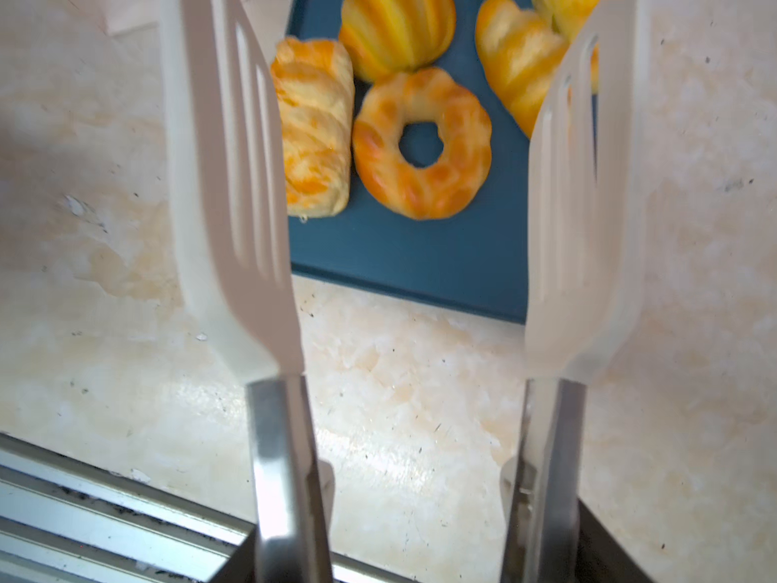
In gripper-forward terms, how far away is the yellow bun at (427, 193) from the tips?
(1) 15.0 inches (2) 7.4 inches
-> (2) 7.4 inches
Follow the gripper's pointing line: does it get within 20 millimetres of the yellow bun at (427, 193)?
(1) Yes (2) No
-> (2) No
